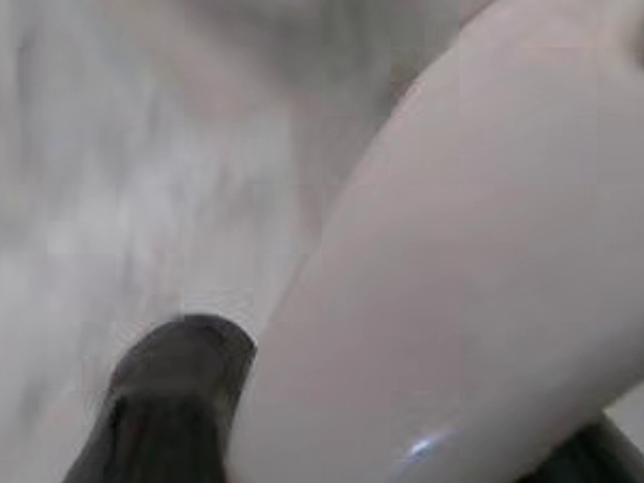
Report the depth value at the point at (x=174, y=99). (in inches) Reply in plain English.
The point at (x=174, y=99) lies at roughly 28.8 inches from the camera.

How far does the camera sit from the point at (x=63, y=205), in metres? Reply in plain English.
Seen from the camera, the point at (x=63, y=205) lies at a depth of 0.681 metres.

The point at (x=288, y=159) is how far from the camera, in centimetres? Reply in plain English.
The point at (x=288, y=159) has a depth from the camera of 74.0 centimetres.

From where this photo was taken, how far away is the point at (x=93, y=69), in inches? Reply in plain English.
The point at (x=93, y=69) lies at roughly 28.4 inches from the camera.

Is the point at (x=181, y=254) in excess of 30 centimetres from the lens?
Yes.

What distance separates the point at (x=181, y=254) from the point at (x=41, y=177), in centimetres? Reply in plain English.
From the point at (x=181, y=254) to the point at (x=41, y=177) it is 13.1 centimetres.

